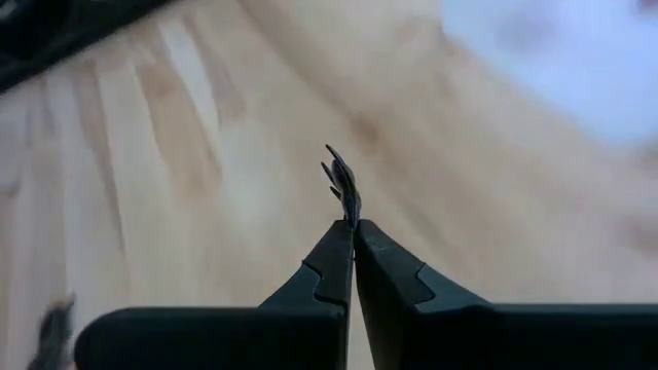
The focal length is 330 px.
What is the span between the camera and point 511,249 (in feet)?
0.569

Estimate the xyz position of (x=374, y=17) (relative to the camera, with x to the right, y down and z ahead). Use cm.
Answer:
(4.7, -15.5, 31.3)

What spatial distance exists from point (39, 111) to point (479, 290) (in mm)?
477

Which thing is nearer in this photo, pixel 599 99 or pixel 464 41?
pixel 599 99

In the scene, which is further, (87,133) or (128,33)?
(128,33)

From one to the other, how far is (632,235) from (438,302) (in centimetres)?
16.6

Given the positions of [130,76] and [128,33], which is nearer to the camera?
[130,76]

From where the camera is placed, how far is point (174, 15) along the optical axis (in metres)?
0.426

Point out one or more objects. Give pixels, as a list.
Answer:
- small black spider trinket (341, 185)

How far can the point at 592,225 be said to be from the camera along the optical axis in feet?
0.556

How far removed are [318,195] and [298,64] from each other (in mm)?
144

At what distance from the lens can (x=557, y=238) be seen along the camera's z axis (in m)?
0.170

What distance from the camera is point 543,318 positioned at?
0.116 ft

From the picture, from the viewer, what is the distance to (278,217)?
0.723 ft

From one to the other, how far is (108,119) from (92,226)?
0.129 meters

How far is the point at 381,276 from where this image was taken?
0.075 m

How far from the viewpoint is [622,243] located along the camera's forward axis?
6.37 inches

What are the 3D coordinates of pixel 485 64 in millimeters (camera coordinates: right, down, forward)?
(119, -88, 246)
